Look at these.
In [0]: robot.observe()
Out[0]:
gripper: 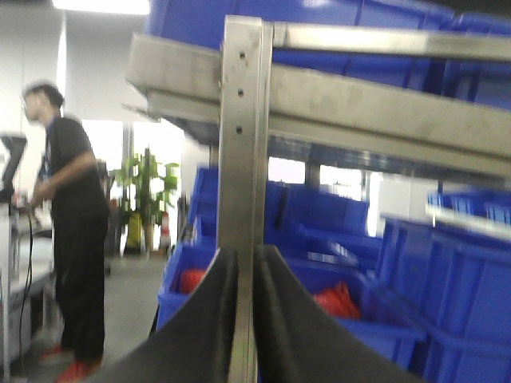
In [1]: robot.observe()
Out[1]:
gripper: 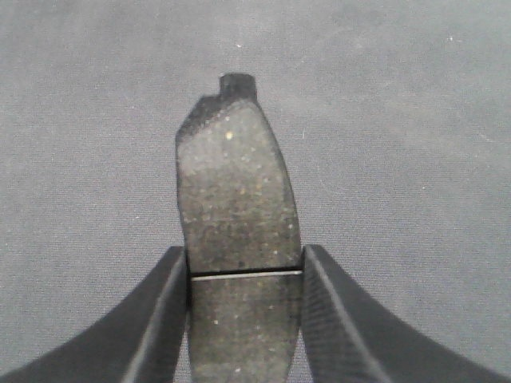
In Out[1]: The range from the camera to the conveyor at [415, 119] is seventeen inches.
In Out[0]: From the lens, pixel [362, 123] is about twenty-three inches away.
